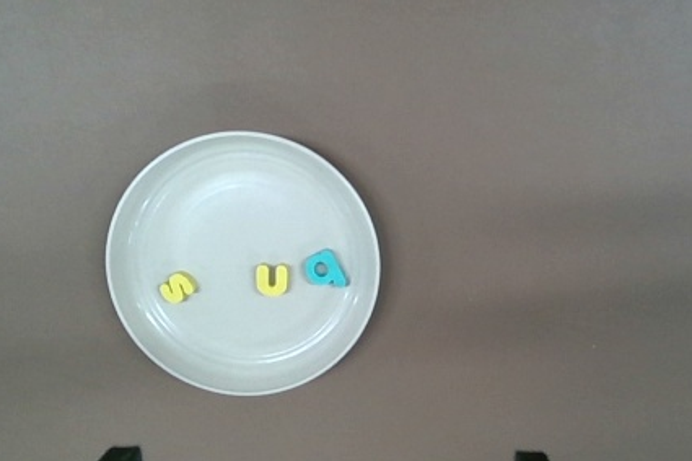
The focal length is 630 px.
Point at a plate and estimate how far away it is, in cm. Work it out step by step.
Pixel: (243, 245)
Edge pixels: (106, 263), (380, 263)
Apparent size = 380 - 106 = 274 px
True size ~ 19.9 cm
Distance from the camera = focal length * true size / apparent size = 630 * 19.9 / 274 = 45.8 cm
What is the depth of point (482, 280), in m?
0.493
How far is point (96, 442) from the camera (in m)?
0.511
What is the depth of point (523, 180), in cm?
47.9
